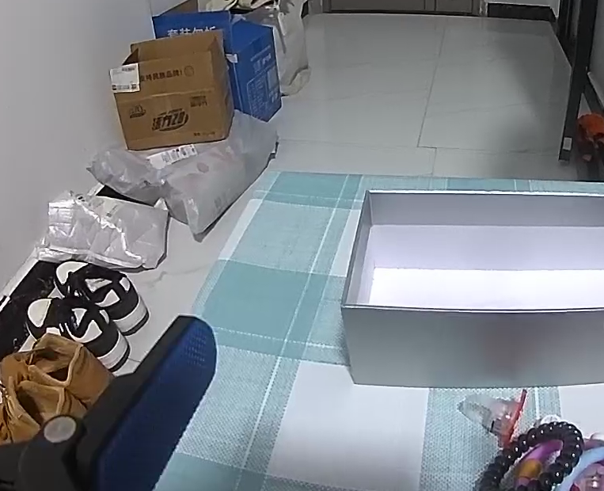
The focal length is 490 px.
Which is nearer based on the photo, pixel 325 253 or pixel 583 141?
pixel 325 253

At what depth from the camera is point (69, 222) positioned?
969mm

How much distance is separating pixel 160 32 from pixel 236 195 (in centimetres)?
54.3

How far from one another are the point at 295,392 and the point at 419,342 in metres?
0.08

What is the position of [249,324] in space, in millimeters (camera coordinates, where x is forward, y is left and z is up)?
(304, 34, -49)

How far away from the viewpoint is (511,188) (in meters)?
0.38

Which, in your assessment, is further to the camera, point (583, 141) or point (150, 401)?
point (583, 141)

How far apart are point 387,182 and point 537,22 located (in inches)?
90.69

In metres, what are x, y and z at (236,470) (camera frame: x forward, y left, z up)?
(0.229, 0.038, -0.114)

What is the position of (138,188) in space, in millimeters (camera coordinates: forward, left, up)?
(1108, 391, 122)

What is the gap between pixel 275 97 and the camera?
1497 millimetres

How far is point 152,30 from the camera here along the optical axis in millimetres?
1258

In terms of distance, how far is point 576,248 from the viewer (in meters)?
0.28

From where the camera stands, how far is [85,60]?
103.2 centimetres

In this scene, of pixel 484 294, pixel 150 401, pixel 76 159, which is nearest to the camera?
pixel 150 401

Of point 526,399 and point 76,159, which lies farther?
point 76,159

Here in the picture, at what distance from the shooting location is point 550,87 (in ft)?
4.86

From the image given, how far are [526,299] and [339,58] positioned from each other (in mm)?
1774

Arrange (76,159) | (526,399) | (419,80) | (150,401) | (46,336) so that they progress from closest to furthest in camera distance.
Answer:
(150,401) → (526,399) → (46,336) → (76,159) → (419,80)

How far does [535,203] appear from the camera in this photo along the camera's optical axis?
26.9 centimetres

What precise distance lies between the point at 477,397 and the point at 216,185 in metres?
0.92

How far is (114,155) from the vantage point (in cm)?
112.5

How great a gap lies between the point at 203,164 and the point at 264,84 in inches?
17.34
